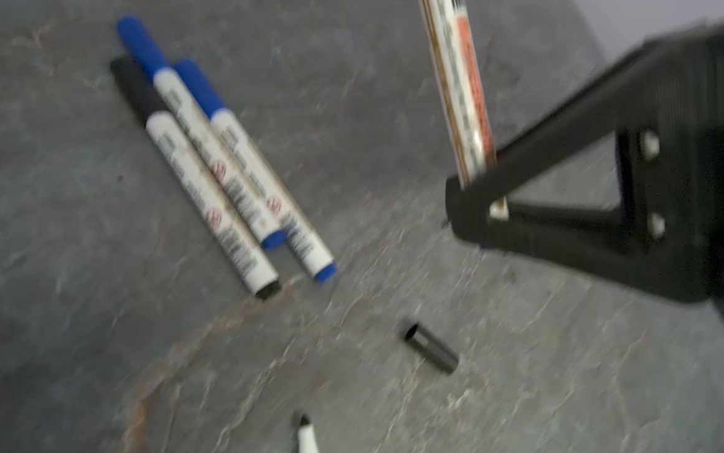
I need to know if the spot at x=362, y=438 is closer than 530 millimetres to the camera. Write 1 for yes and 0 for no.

1

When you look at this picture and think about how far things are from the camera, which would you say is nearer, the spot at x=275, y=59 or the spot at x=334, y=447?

The spot at x=334, y=447

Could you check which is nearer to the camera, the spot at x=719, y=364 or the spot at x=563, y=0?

The spot at x=719, y=364

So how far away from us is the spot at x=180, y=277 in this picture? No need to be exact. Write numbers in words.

Two hundred sixteen millimetres

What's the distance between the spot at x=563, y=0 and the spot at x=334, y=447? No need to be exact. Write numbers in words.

Five hundred seventy millimetres

